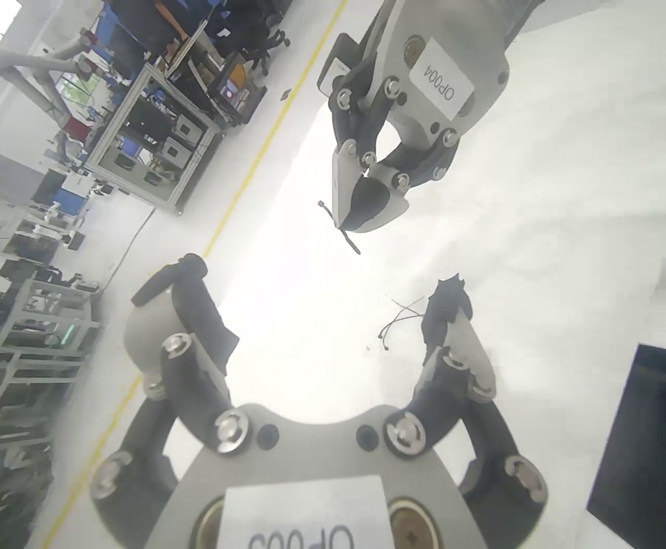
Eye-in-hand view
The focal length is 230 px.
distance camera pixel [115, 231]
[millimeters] 4120mm
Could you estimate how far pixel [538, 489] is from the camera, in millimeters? 58mm
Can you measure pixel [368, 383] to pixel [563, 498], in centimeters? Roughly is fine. 18cm
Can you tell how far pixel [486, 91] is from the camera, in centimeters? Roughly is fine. 13cm
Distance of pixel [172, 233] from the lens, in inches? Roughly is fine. 111in
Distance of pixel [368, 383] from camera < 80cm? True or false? True
